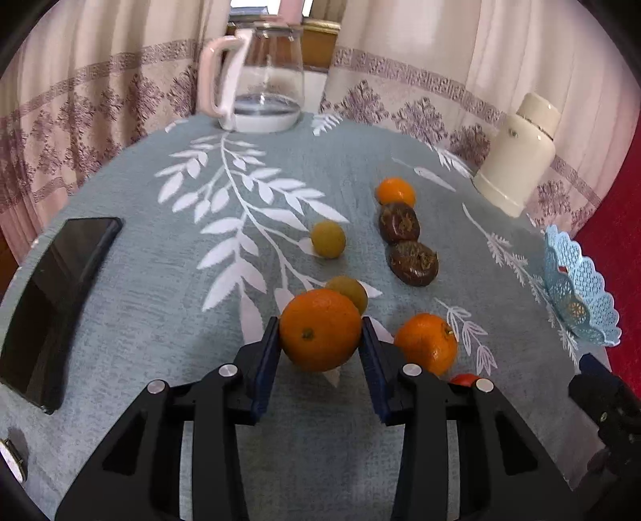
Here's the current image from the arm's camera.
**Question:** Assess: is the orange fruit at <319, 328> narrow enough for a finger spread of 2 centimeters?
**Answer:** No

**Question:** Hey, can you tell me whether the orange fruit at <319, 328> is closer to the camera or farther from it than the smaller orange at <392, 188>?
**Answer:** Closer

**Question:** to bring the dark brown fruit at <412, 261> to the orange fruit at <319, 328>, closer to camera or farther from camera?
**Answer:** Closer

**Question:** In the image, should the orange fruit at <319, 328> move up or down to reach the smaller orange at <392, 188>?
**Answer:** Up

